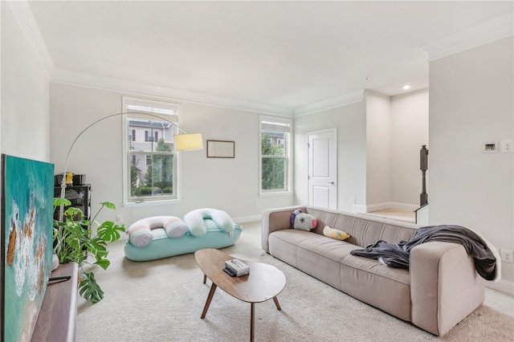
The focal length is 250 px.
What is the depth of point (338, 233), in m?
2.924
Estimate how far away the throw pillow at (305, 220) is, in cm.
330.5
